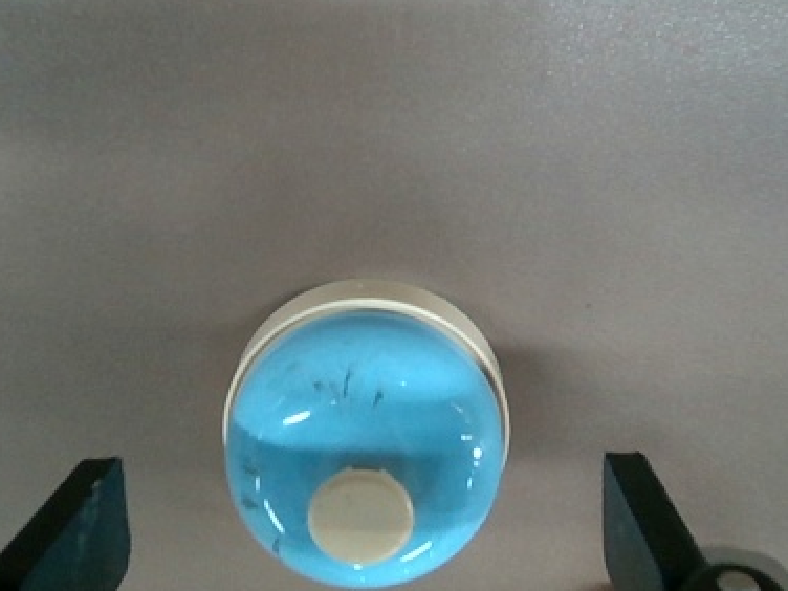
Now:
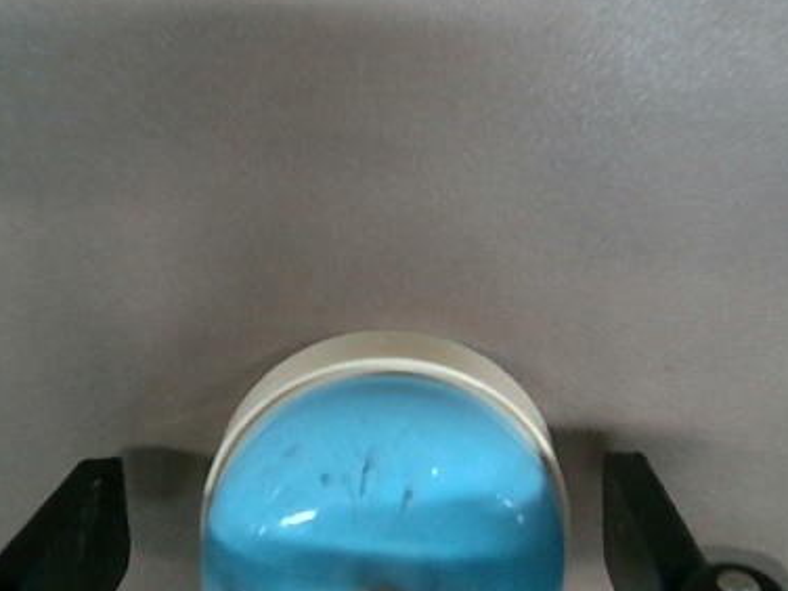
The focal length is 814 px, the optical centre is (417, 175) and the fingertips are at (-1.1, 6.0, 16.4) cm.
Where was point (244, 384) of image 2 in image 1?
[253, 323]
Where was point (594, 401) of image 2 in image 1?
[529, 332]
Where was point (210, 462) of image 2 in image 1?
[228, 383]
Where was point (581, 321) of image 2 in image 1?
[519, 270]
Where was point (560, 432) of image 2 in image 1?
[504, 358]
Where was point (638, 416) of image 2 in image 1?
[565, 343]
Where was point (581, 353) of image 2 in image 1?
[520, 295]
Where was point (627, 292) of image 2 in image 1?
[557, 247]
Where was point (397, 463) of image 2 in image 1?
[371, 374]
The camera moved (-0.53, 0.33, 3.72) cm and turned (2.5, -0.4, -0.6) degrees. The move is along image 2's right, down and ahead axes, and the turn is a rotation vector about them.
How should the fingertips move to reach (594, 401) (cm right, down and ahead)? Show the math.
In image 1: (529, 332)
Lens distortion: small
With the camera's turn undone = (529, 332) rotated by (-2.5, 0.4, 0.6) degrees = (534, 371)
Disparity in x = 534 − 594 = -60 px
Pixels from centre = 534 − 417 = 117 px
Depth = (focal length × move right − pixels from centre × move ahead) ÷ disparity = (814 × (-0.53) − 117 × 3.72) ÷ (-60) = (-431.42 − 435.24) ÷ (-60) = -866.66 ÷ (-60) = 14.4 cm
Right of the camera = (x − centre x) × depth ÷ focal length = (594 − 417) × 14.4 ÷ 814 = 3.1 cm
Down from the camera = (y − centre y) × depth ÷ focal length = (401 − 175) × 14.4 ÷ 814 = 4.0 cm
From the fingertips = (right, down, depth) − fingertips = (3.1, 4.0, 14.4) − (-1.1, 6.0, 16.4) = (4.2, -2.0, -2.0) cm
Between the fingers? no
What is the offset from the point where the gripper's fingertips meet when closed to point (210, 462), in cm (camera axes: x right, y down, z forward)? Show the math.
In image 1: (228, 383)
Lens distortion: small
With the camera's turn undone = (228, 383) rotated by (-2.5, 0.4, 0.6) degrees = (229, 419)
Disparity in y = 419 − 462 = -43 px
Pixels from centre = 419 − 175 = 244 px
Depth = (focal length × move down − pixels from centre × move ahead) ÷ disparity = (814 × 0.33 − 244 × 3.72) ÷ (-43) = (268.62 − 907.68) ÷ (-43) = -639.06 ÷ (-43) = 14.9 cm
Right of the camera = (x − centre x) × depth ÷ focal length = (210 − 417) × 14.9 ÷ 814 = -3.8 cm
Down from the camera = (y − centre y) × depth ÷ focal length = (462 − 175) × 14.9 ÷ 814 = 5.3 cm
From the fingertips = (right, down, depth) − fingertips = (-3.8, 5.3, 14.9) − (-1.1, 6.0, 16.4) = (-2.7, -0.7, -1.5) cm
Between the fingers? maybe
